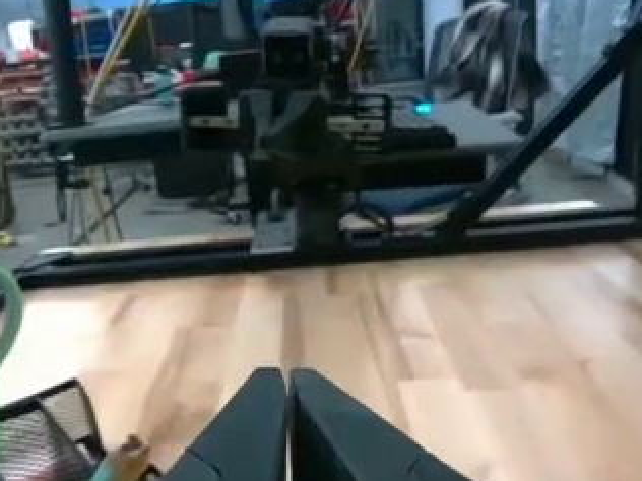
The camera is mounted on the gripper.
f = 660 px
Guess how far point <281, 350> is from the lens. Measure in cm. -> 45.7 centimeters
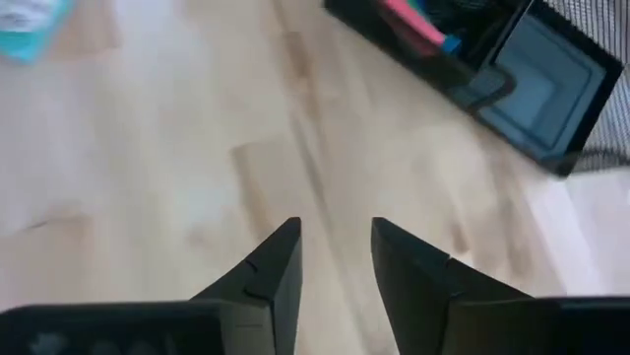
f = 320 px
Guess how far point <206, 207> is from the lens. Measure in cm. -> 19.4 centimeters
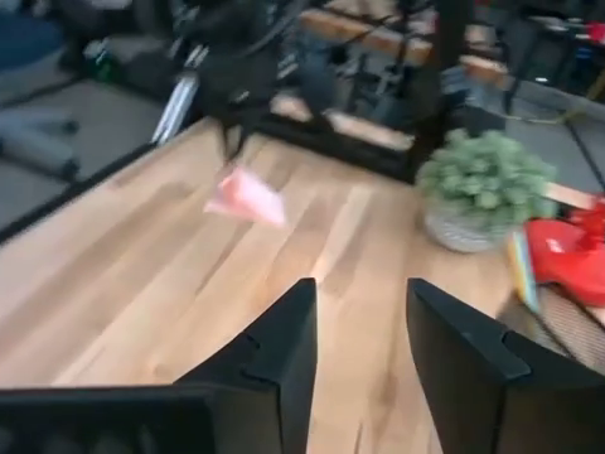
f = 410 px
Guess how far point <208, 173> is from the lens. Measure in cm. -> 55.2 centimeters
